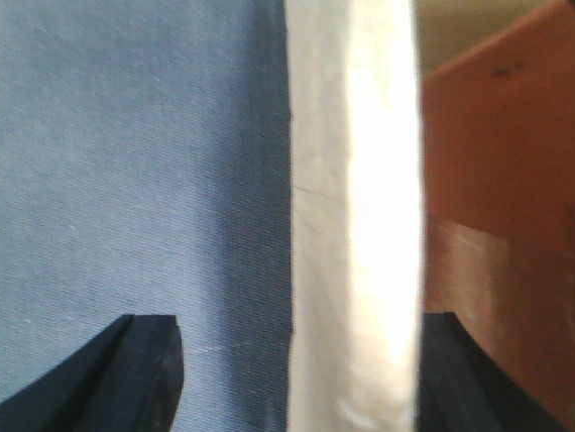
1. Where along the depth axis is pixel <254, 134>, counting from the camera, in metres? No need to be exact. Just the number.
0.24
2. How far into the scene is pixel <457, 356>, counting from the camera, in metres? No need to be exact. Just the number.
0.09
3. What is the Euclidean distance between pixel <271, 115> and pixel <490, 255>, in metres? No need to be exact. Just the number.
0.12
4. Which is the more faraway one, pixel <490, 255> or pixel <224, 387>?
pixel <224, 387>
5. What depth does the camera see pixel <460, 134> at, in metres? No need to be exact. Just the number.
0.16
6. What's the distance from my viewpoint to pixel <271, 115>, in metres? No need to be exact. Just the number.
0.24
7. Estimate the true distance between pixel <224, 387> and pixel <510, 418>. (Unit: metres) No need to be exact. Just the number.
0.18
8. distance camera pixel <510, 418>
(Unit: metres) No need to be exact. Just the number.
0.08
